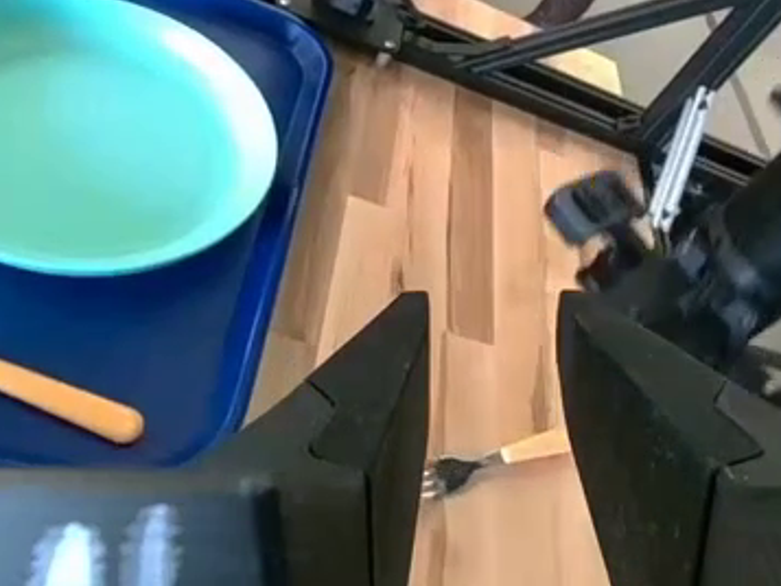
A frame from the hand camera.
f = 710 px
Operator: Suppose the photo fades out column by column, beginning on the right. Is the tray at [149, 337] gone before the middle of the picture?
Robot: no
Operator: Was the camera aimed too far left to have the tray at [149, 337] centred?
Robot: no
